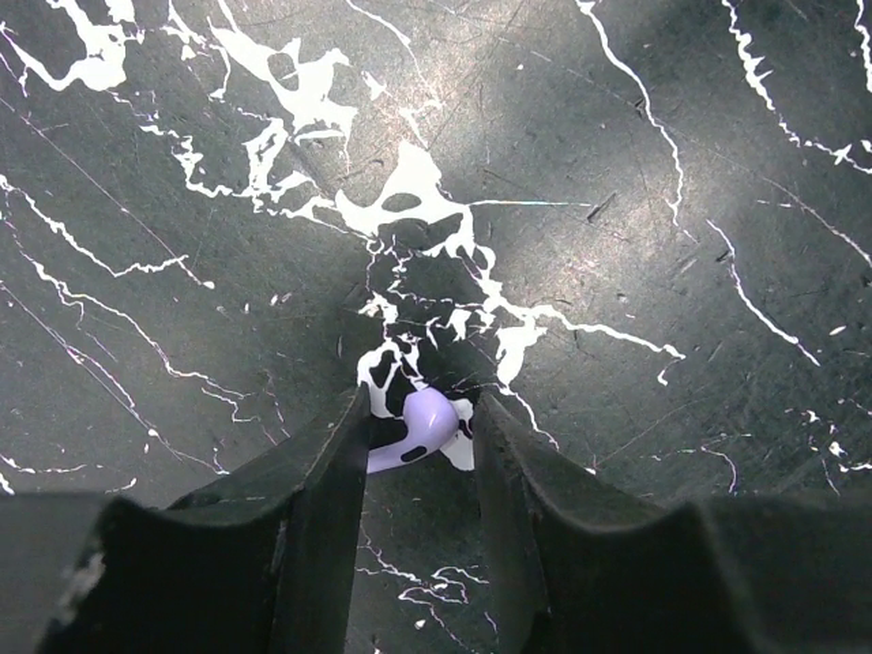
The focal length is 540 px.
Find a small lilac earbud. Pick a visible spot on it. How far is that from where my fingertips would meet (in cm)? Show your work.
Where the fingertips would meet: pixel (419, 398), depth ≈ 14.9 cm
Small lilac earbud: pixel (431, 418), depth ≈ 14.0 cm
Ahead = object depth - fingertip depth = 14.0 - 14.9 = -0.9 cm
Right of the fingertips ≈ 0.3 cm
Down from the fingertips ≈ 0.4 cm
Total distance = √(ahead² + right² + down²) = √((-0.9)² + 0.3² + 0.4²) = 1.0 cm
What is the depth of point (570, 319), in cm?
14.6
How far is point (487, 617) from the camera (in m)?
0.094
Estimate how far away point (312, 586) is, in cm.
7.1
